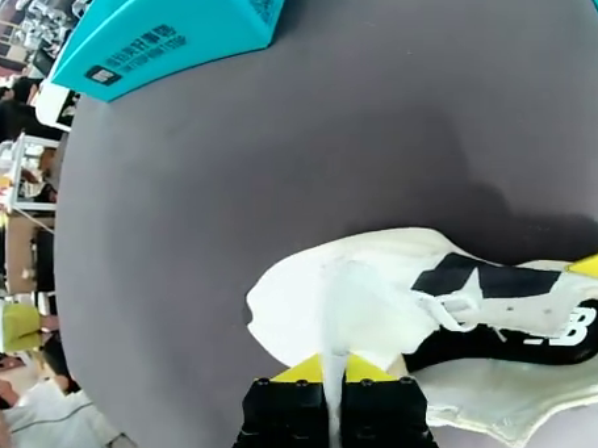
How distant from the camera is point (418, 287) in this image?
5.01 inches

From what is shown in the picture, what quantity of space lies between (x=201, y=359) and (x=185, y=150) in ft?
0.757

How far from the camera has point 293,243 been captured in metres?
0.231

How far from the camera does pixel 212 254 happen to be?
0.869 ft

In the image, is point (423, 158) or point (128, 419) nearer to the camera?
point (423, 158)

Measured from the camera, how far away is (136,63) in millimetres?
276

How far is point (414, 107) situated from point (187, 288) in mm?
280

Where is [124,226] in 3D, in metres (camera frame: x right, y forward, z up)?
(-0.245, 0.334, 0.001)

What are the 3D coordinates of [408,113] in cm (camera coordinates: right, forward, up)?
(8.5, 20.0, 9.1)

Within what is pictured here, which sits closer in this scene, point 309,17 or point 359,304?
point 359,304

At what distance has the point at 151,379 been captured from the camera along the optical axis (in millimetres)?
311

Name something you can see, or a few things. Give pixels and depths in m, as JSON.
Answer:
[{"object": "shoe tongue", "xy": [518, 314], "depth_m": 0.099}]

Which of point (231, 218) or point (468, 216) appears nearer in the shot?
point (468, 216)

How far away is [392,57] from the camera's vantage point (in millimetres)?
206

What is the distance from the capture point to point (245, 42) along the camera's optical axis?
249mm

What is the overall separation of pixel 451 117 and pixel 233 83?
0.220m

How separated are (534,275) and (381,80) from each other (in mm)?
190

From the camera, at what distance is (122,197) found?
0.339 m
